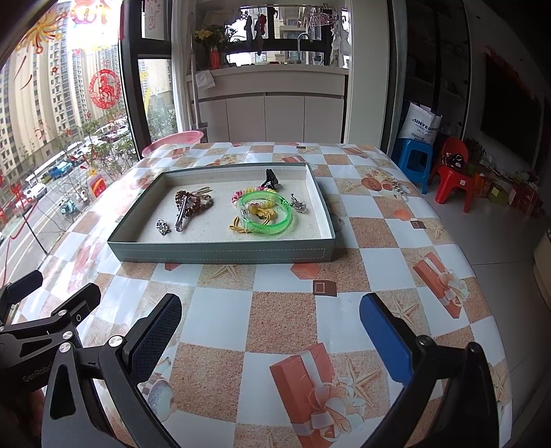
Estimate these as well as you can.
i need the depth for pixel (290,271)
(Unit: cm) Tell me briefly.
The estimated depth of pixel (290,271) from the camera is 23.2 cm.
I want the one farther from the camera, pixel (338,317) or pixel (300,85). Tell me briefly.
Between pixel (338,317) and pixel (300,85), the more distant from the lens is pixel (300,85).
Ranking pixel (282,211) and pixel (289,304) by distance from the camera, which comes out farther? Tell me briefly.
Given pixel (282,211) and pixel (289,304), the farther one from the lens is pixel (282,211).
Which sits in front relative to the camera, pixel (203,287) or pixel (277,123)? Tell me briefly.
Looking at pixel (203,287) and pixel (277,123), what sits nearer the lens is pixel (203,287).
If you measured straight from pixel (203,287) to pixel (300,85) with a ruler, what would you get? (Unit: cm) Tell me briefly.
The real-world distance between pixel (203,287) and pixel (300,85) is approximately 149.2 cm.
